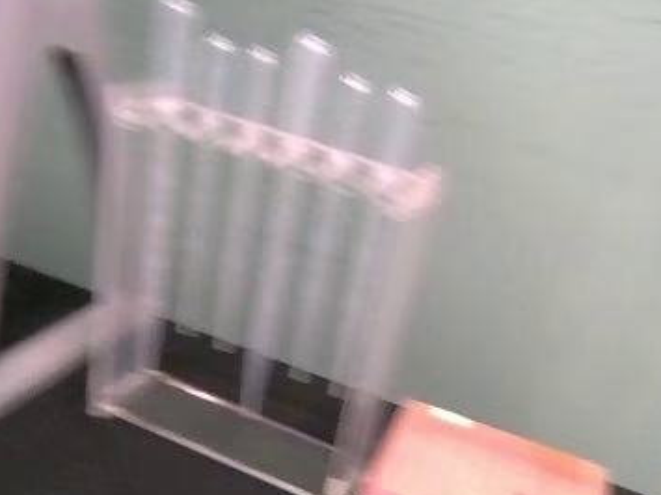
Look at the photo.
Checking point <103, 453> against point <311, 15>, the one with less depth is point <103, 453>.
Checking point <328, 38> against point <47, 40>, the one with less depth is point <47, 40>.
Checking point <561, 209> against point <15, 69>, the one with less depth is point <15, 69>.
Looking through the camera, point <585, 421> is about 780 millimetres away.
